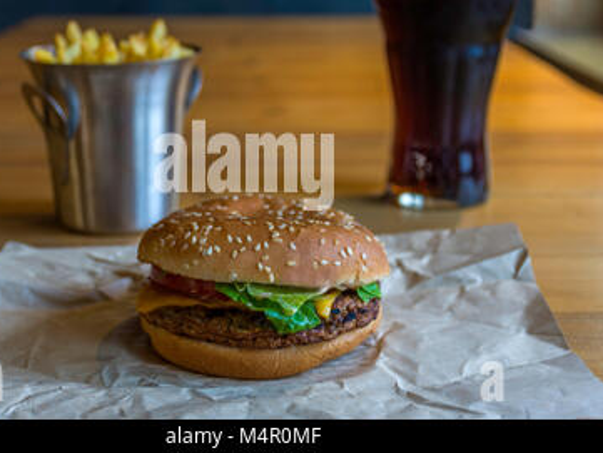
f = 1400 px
Query: I'd like the distance from the camera to the bottom bun at <253, 356>.
Options: 32.2 cm | 112.1 cm | 60.1 cm | 209.2 cm
Result: 60.1 cm
Query: What's the length of the vector from the metal bucket at <109, 137> to the top bun at <264, 243>?
Options: 27.0 cm | 16.2 cm
Result: 16.2 cm
Query: Does the drinking glass lie farther from the camera than the top bun at <264, 243>?
Options: No | Yes
Result: Yes
Query: which one is more distant the metal bucket or the hamburger
Options: the hamburger | the metal bucket
Result: the metal bucket
